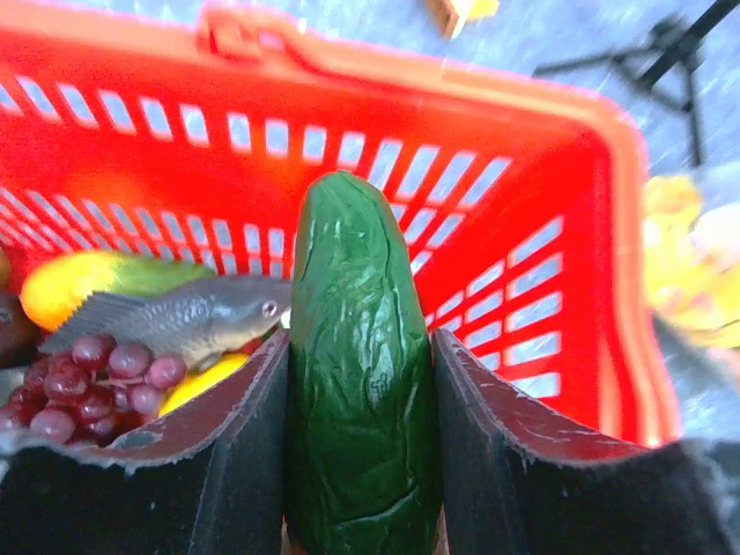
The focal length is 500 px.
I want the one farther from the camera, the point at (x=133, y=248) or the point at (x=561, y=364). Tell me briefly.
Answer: The point at (x=133, y=248) is the more distant one.
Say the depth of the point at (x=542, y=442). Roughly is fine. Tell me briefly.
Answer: I'd estimate 70 mm.
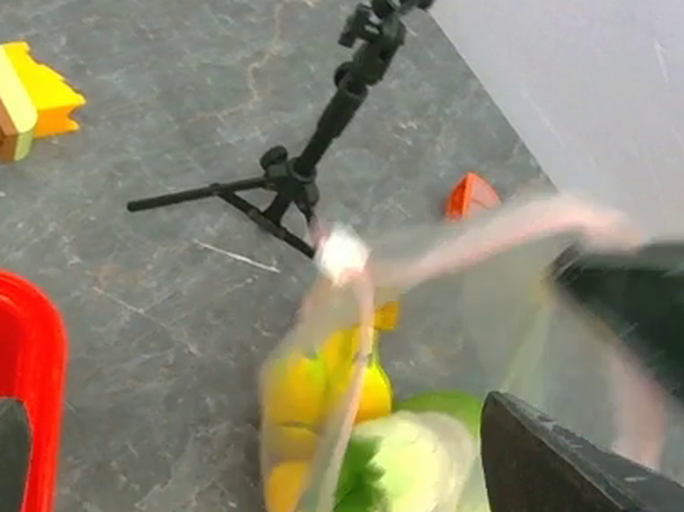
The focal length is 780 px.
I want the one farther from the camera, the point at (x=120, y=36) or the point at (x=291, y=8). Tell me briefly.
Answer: The point at (x=291, y=8) is the more distant one.
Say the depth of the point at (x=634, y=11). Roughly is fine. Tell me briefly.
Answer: I'd estimate 751 mm.
